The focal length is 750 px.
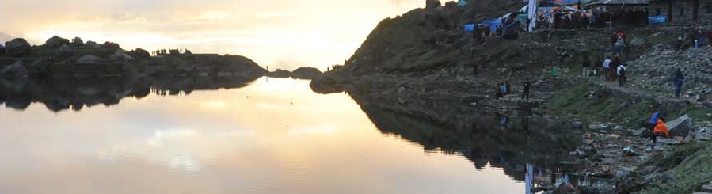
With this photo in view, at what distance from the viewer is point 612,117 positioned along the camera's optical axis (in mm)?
45566

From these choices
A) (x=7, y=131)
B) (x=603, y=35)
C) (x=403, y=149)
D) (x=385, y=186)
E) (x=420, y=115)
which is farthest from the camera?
(x=603, y=35)

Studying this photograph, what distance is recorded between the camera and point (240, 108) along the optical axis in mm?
76788

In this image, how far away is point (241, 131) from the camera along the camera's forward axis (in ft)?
173

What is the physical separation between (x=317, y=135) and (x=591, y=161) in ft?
71.6

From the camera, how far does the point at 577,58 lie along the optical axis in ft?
239

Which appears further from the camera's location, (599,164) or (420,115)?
(420,115)

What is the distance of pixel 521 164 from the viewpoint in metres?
34.0

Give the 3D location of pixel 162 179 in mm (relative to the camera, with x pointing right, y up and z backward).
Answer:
(-8128, -3481, -30971)

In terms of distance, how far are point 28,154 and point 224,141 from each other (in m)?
12.1

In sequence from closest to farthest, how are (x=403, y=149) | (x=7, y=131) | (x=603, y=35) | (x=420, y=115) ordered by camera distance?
(x=403, y=149), (x=7, y=131), (x=420, y=115), (x=603, y=35)

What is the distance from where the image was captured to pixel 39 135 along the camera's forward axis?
4797cm

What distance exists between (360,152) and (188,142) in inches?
453

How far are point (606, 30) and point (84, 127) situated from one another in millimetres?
50518

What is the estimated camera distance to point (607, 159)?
3111 centimetres

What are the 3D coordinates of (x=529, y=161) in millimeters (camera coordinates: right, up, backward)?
(7469, -2793, -34529)

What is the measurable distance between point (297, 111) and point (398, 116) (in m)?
15.0

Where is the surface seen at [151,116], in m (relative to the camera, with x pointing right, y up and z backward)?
(-18.21, -1.80, -65.38)

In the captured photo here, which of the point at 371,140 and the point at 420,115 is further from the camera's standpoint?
the point at 420,115

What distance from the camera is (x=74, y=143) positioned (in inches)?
1724

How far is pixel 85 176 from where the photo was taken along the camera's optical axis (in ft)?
104

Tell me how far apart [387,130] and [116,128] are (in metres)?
19.9

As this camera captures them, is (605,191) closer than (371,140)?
Yes
